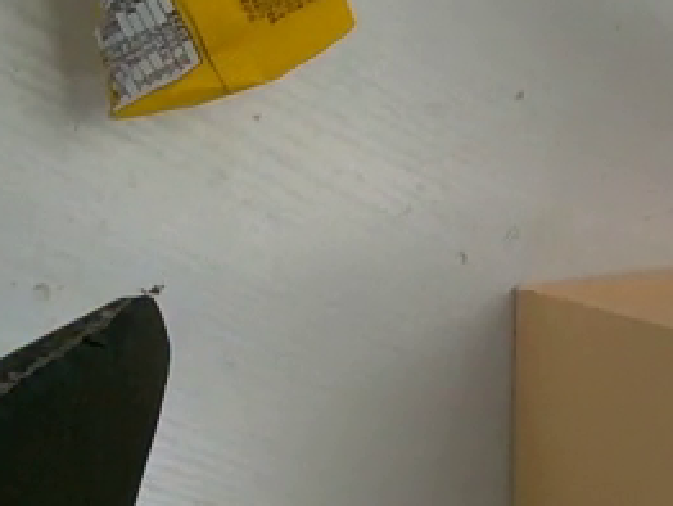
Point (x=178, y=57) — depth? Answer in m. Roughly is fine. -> It's about 0.24 meters away.
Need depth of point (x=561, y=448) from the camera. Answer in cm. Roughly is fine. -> The camera is 31 centimeters from point (x=561, y=448).
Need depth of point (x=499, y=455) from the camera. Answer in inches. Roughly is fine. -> Approximately 13 inches.
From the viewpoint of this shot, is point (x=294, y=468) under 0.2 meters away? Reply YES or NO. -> NO
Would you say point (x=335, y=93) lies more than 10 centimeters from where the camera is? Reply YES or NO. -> YES
